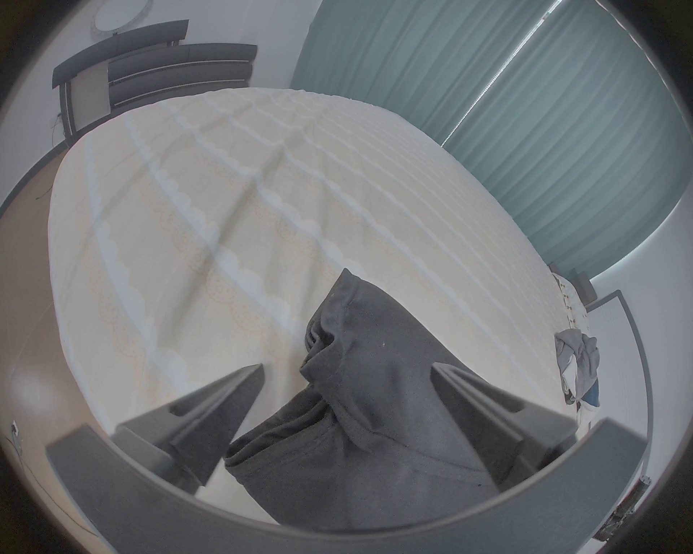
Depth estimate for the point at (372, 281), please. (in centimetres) approx. 17.9 centimetres
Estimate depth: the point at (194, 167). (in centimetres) approx. 15.4 centimetres
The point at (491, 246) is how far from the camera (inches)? approx. 15.0 inches
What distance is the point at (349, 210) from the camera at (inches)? approx. 8.5 inches
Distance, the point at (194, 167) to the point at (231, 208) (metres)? approx. 0.088 metres
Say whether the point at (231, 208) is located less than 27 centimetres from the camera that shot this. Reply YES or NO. YES
